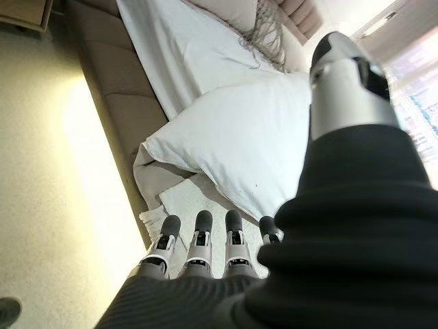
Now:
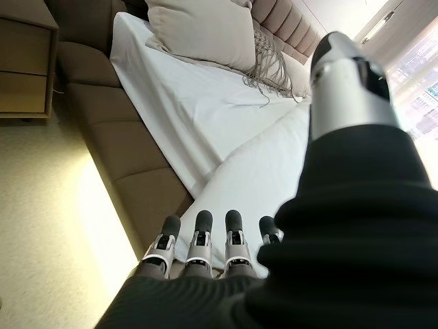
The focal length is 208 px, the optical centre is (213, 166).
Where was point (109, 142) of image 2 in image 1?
[102, 60]
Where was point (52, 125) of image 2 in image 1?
[46, 40]
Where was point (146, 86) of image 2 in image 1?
[143, 18]
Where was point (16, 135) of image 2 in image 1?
[11, 40]
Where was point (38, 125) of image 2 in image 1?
[32, 38]
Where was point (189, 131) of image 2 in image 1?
[178, 66]
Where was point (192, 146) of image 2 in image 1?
[179, 79]
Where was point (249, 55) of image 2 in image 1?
[249, 17]
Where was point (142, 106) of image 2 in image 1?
[137, 37]
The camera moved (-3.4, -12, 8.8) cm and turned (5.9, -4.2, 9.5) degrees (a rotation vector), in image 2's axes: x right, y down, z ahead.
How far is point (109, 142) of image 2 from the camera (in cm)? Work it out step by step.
Match in image 1: (102, 60)
Lens distortion: small
Without the rotation = (102, 60) rotated by (-5.9, 4.2, -9.5) degrees = (112, 106)
Disparity in y = 106 - 142 = -36 px
Pixels from centre = 106 - 166 = -60 px
Depth = (focal length * move down - pixels from centre * move ahead) / disparity = (208 * (-12) - (-60) * 8.8) / (-36) = (-2496 - (-528)) / (-36) = -1968 / (-36) = 54.7 cm
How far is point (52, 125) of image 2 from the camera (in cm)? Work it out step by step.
Match in image 1: (46, 40)
Lens distortion: small
Without the rotation = (46, 40) rotated by (-5.9, 4.2, -9.5) degrees = (62, 98)
Disparity in y = 98 - 125 = -27 px
Pixels from centre = 98 - 166 = -68 px
Depth = (focal length * move down - pixels from centre * move ahead) / disparity = (208 * (-12) - (-68) * 8.8) / (-27) = (-2496 - (-598.4)) / (-27) = -1897.6 / (-27) = 70.3 cm
